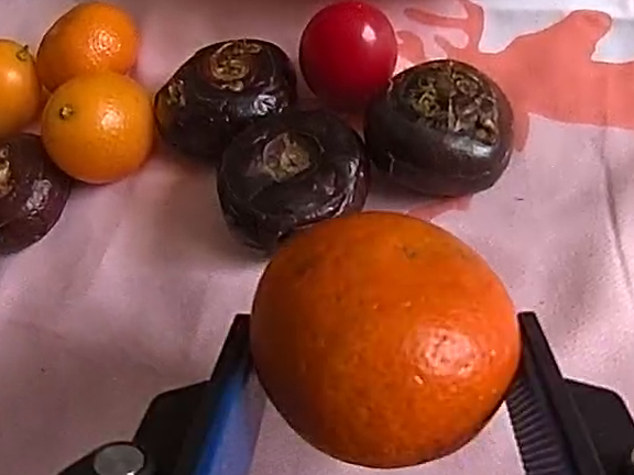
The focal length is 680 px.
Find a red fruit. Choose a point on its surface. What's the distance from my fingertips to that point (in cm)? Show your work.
Where the fingertips would meet: pixel (396, 349), depth ≈ 12.9 cm
Red fruit: pixel (347, 41), depth ≈ 19.0 cm
Forward = object depth - fingertip depth = 19.0 - 12.9 = 6.1 cm
Right of the fingertips ≈ -1.3 cm
Down from the fingertips ≈ -7.1 cm
Straight-line distance = sqrt(forward^2 + right^2 + down^2) = sqrt(6.1^2 + (-1.3)^2 + (-7.1)^2) = 9.5 cm
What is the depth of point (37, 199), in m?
0.190
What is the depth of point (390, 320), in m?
0.097
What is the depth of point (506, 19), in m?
0.218
